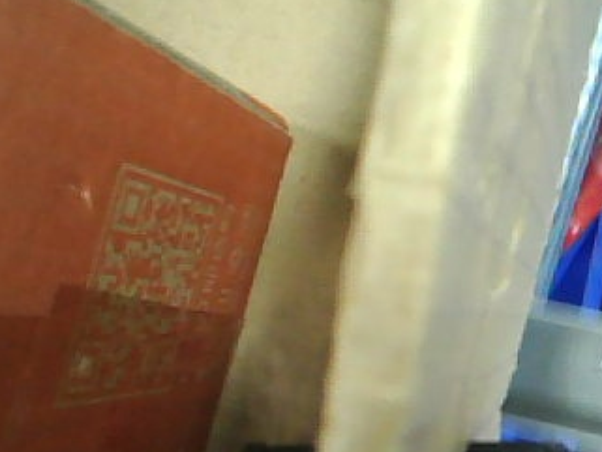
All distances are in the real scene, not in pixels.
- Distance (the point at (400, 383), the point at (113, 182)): 104 mm
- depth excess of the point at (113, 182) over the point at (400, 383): 94 mm
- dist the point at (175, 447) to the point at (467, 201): 168 mm
